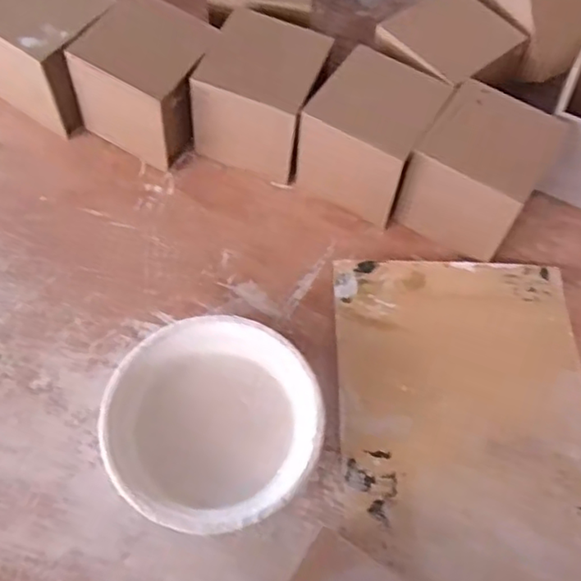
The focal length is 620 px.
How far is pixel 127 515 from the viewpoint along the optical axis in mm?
501

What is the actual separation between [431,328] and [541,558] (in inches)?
8.32

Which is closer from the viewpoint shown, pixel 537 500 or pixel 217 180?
pixel 537 500

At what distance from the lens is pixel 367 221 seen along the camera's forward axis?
0.65 m

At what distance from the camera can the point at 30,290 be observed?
594mm

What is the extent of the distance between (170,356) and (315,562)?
0.21 metres

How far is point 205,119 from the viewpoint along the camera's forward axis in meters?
0.63

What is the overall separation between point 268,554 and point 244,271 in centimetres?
26.5

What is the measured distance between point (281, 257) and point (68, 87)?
0.909 ft

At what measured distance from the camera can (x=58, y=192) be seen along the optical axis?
64.8 centimetres

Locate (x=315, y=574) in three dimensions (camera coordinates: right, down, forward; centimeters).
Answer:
(1.6, 17.8, 38.8)

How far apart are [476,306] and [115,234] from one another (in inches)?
14.46

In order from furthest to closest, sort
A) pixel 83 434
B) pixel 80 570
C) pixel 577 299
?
pixel 577 299 → pixel 83 434 → pixel 80 570

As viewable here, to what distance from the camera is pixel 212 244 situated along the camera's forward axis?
63.8 cm

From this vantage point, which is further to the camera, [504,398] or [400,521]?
[504,398]

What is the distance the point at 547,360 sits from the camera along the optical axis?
1.900 ft

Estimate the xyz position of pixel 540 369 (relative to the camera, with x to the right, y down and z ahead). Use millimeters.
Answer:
(231, 73, 574)

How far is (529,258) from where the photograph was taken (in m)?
0.65

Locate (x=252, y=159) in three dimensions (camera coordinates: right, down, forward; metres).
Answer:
(-0.041, -0.140, 0.665)

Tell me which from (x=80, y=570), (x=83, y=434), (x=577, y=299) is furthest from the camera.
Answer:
(x=577, y=299)

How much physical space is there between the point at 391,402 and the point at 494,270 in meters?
0.18

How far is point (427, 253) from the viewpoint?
636mm

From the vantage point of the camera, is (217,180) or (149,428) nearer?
(149,428)
